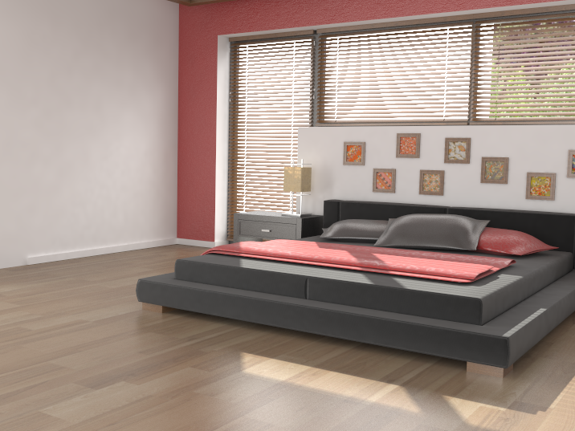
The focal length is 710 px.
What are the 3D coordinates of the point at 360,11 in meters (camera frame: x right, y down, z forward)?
(0.62, -1.74, 6.15)

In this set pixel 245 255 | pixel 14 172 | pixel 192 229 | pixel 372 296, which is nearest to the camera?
pixel 372 296

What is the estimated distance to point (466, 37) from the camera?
5863 mm

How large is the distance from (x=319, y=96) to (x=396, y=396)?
421cm

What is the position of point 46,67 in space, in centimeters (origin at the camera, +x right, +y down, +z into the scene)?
(-200, -123, 583)

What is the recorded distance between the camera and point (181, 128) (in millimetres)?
7270

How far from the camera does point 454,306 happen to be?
11.1 ft

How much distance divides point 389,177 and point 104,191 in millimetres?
2573

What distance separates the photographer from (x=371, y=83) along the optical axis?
6397 millimetres

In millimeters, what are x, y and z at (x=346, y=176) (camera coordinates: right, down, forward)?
(507, -340, 6200)

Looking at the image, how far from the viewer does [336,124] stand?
6514 mm

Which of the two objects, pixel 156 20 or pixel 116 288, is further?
pixel 156 20

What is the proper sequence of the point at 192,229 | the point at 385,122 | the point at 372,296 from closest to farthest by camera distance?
the point at 372,296, the point at 385,122, the point at 192,229

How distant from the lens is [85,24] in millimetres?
6157

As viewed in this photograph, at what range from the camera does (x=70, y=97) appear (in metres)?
6.06

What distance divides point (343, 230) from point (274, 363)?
7.30ft

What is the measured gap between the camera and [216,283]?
4116mm

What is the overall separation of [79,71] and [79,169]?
85cm

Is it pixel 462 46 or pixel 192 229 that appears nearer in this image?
pixel 462 46

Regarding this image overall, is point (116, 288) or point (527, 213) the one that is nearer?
point (116, 288)

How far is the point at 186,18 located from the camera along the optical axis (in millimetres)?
7148

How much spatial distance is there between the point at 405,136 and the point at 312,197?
1.02 m

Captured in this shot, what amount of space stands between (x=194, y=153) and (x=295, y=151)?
109 cm
